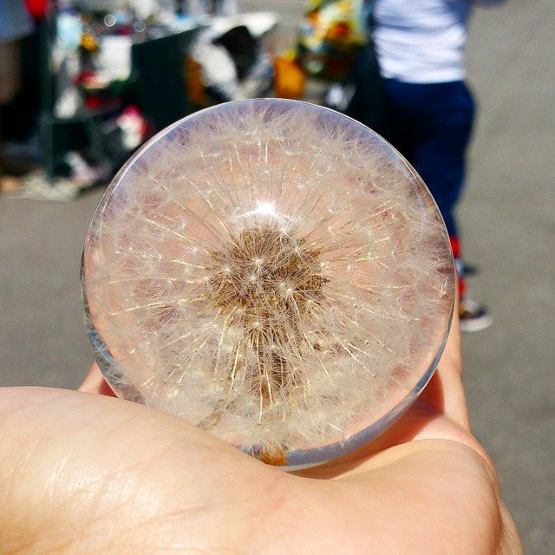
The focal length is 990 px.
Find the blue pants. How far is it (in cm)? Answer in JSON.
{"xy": [432, 134], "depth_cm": 323.0}
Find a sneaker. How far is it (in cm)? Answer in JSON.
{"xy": [473, 316], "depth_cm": 359.4}
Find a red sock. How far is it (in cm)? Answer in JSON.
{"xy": [458, 264], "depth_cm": 336.5}
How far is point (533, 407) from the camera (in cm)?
321.9
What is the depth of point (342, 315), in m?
1.915
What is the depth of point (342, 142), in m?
1.985
